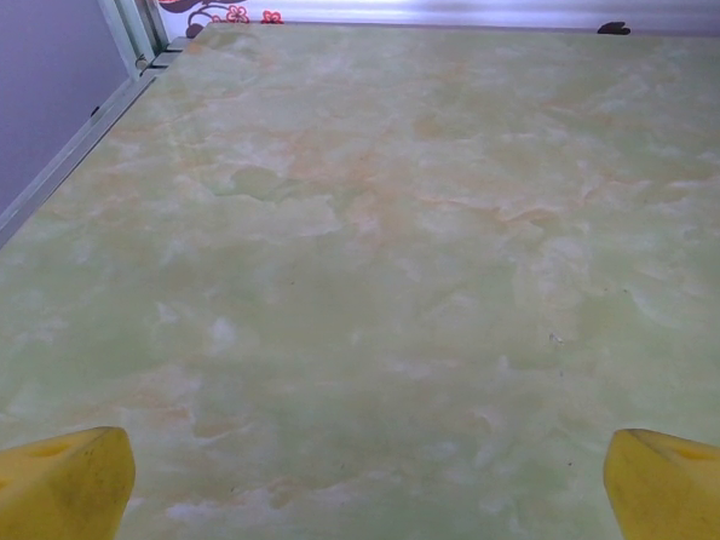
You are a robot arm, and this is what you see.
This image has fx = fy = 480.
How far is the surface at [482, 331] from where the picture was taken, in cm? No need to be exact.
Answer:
19 centimetres
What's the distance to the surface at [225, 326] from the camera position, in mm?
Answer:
202 millimetres
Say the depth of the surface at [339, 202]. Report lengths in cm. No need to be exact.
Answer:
25 centimetres
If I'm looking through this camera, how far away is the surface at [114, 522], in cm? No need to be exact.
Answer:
9 centimetres
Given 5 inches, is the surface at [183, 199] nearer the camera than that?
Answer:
No
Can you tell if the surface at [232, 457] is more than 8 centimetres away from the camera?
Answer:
Yes
